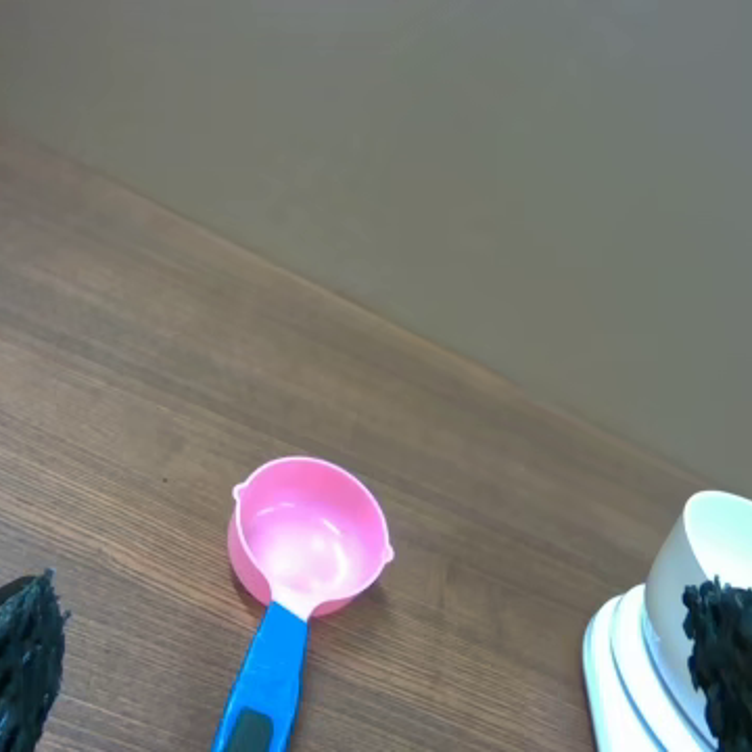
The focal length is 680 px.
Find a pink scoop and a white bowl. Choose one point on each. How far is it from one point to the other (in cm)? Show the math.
Pink scoop: at (310, 535), depth ≈ 33.5 cm
White bowl: at (736, 544), depth ≈ 38.2 cm
Difference across the image ≈ 23.6 cm
Depth difference = 38.2 - 33.5 = 4.7 cm
Total distance = sqrt(difference across the image^2 + depth difference^2) = sqrt(23.6^2 + 4.7^2) = 24.1 cm
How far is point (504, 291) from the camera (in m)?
0.612
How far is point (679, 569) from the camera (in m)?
0.314
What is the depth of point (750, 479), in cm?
66.7
